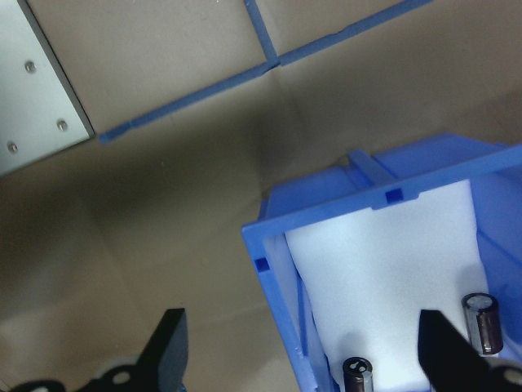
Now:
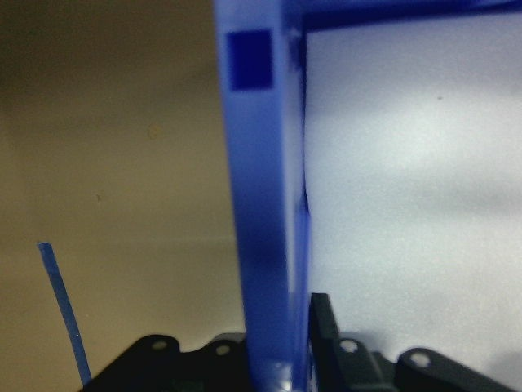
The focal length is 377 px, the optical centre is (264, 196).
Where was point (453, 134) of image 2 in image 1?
[350, 232]
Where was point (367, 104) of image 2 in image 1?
[306, 231]
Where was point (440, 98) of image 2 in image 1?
[337, 218]
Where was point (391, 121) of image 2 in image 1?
[319, 234]
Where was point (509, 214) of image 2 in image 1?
[391, 258]
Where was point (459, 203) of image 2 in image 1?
[365, 261]
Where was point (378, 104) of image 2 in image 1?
[311, 229]
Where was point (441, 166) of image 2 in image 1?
[350, 247]
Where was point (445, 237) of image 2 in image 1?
[366, 278]
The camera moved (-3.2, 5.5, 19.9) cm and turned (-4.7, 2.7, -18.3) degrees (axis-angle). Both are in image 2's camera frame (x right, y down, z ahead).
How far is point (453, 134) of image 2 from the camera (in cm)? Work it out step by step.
In image 1: (350, 232)
Lens distortion: small
With the camera's turn undone = (350, 232) rotated by (4.7, -2.7, 18.3) degrees = (321, 223)
Disparity in x = 321 - 453 = -132 px
Pixels from centre = 321 - 264 = 57 px
Depth = (focal length × move right - pixels from centre × move ahead) / disparity = (377 × (-3.2) - 57 × 19.9) / (-132) = (-1206.4 - 1134.3) / (-132) = -2340.7 / (-132) = 17.7 cm
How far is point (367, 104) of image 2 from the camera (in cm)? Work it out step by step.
In image 1: (306, 231)
Lens distortion: small
With the camera's turn undone = (306, 231) rotated by (4.7, -2.7, 18.3) degrees = (280, 209)
Disparity in y = 209 - 104 = 105 px
Pixels from centre = 209 - 196 = 13 px
Depth = (focal length × move down - pixels from centre × move ahead) / disparity = (377 × 5.5 - 13 × 19.9) / 105 = (2073.5 - 258.7) / 105 = 1814.8 / 105 = 17.3 cm
